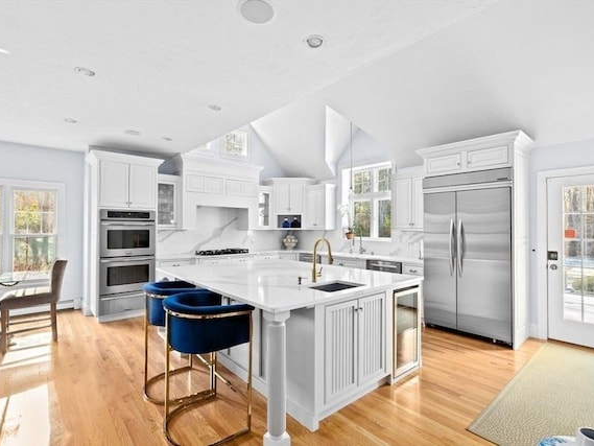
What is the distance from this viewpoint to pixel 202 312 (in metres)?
2.05

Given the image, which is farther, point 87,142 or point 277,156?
point 277,156

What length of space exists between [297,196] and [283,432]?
16.9ft

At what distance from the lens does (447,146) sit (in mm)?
4149

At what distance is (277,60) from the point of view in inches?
98.7

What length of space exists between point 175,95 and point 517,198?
3873 mm

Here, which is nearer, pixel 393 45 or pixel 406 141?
pixel 393 45

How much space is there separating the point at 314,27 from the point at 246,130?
4.92 m

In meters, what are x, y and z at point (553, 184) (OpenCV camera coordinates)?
(3.07, -0.46, 3.94)

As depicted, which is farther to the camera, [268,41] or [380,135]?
[380,135]

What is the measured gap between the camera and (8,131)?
432 centimetres

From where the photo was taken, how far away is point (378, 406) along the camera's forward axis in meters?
2.49

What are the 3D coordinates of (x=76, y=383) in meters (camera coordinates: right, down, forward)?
(-1.91, 1.40, 2.87)

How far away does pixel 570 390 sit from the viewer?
9.07ft

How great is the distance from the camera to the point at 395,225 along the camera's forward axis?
5290mm

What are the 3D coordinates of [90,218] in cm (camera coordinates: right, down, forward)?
(-319, -6, 510)

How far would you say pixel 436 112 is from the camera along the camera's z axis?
4.20 meters

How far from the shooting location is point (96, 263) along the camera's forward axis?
4708 mm

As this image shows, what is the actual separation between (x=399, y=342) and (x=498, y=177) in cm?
230

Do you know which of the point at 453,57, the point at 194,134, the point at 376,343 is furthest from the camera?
the point at 194,134

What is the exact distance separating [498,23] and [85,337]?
5552 millimetres

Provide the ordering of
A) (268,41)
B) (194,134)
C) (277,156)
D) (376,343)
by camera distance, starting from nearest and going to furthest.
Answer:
1. (268,41)
2. (376,343)
3. (194,134)
4. (277,156)

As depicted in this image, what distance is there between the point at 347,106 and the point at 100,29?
347cm
